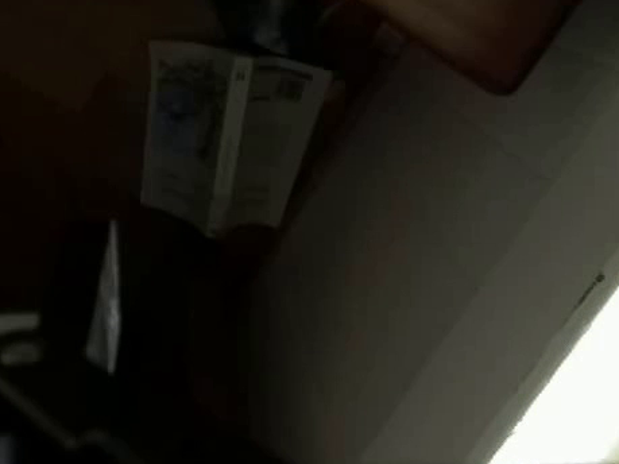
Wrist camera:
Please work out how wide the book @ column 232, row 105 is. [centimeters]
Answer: 18.0
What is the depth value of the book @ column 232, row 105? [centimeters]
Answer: 109.4
